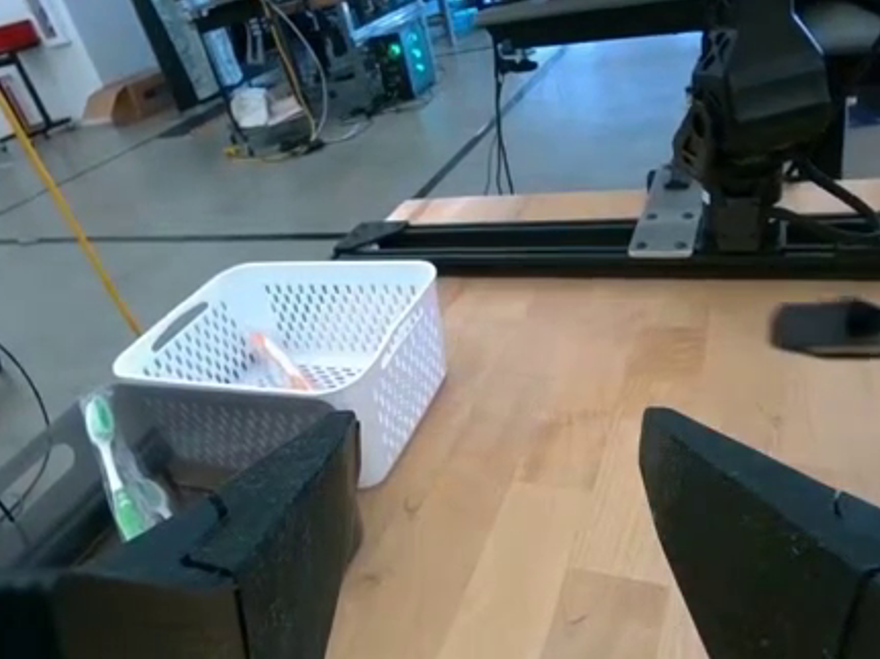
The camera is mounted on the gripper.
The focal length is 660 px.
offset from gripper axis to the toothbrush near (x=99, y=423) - Left by 21.6 cm, down by 14.3 cm.
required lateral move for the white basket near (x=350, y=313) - Left.
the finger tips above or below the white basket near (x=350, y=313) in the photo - Below.
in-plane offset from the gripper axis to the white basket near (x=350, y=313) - Left by 7.6 cm, down by 11.6 cm.
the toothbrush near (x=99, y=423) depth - 40.3 cm.
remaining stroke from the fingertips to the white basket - 38.4 cm.
